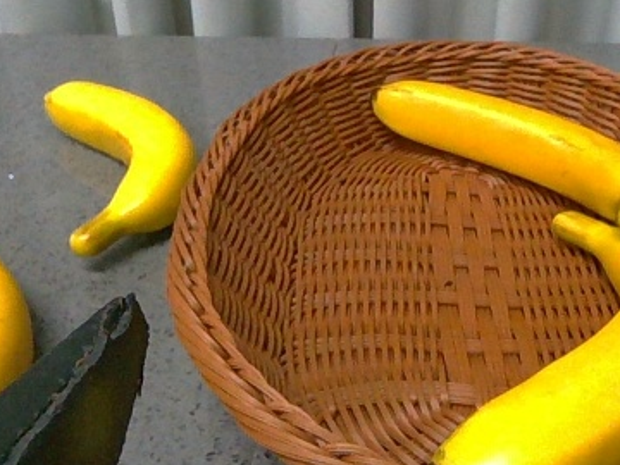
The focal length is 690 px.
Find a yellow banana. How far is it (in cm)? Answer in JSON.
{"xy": [515, 138], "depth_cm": 38.0}
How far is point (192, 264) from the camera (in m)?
0.259
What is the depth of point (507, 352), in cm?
29.0
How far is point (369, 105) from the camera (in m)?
0.427
